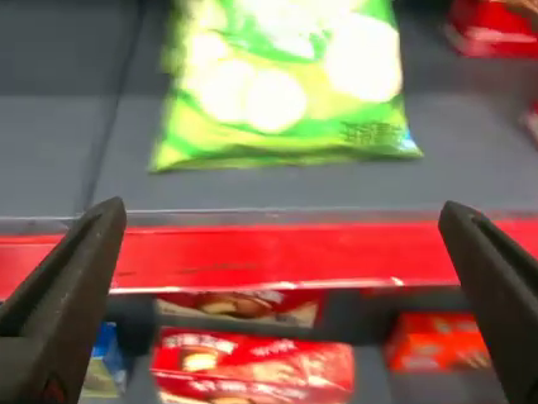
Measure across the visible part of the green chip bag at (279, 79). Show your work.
Physical size ≈ 13.7 cm
Endpoints: (174, 84), (400, 75)
Apparent size = √((400 - 174)² + (84 - 75)²) = 226 px
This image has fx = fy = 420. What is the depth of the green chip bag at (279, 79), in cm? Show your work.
Distance = focal length · physical size / apparent size = 420 · 13.7 / 226 = 25.5 cm
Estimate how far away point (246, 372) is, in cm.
49.8
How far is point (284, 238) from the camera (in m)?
0.25
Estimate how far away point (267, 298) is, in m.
0.60
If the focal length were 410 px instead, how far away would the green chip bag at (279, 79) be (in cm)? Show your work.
Distance = focal length · physical size / apparent size = 410 · 13.7 / 226 = 24.9 cm
